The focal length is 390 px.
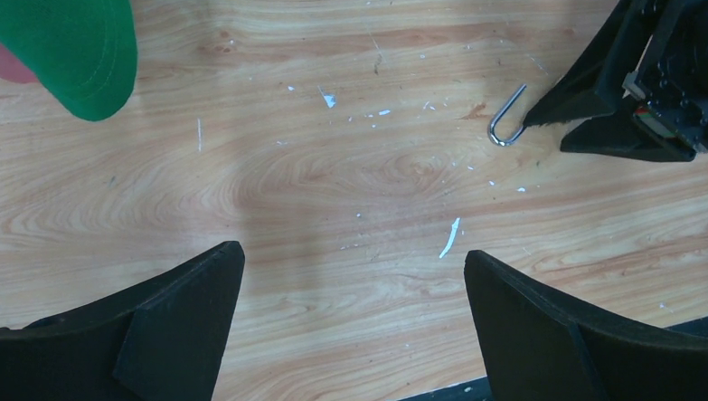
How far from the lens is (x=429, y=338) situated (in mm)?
290

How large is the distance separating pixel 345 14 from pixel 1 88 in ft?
0.761

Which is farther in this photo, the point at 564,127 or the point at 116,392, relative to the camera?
the point at 564,127

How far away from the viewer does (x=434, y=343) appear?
29.0cm

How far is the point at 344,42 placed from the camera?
0.948ft

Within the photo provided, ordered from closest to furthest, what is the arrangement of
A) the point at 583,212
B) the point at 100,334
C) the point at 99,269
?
the point at 100,334
the point at 99,269
the point at 583,212

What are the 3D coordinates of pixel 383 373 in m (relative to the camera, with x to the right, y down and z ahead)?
(0.022, 0.126, 0.282)

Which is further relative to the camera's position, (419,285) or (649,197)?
(649,197)

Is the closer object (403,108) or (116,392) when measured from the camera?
(116,392)

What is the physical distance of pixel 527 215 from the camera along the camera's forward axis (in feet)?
1.017

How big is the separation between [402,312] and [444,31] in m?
0.217

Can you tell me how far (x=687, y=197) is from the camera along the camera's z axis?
341 millimetres

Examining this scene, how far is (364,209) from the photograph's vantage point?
0.936ft

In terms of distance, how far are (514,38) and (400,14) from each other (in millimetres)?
96

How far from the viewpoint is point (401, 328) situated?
28.6 centimetres

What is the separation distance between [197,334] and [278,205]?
170 mm

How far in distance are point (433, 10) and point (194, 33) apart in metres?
0.178

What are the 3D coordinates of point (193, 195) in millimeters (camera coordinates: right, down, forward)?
(-109, -3, 264)

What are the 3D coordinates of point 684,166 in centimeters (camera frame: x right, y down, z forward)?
(29.1, -3.0, 34.2)

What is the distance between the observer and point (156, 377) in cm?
8.6

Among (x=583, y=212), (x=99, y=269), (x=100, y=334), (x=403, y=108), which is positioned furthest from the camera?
(x=583, y=212)

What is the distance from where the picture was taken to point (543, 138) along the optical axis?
316mm

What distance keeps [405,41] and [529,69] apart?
106mm
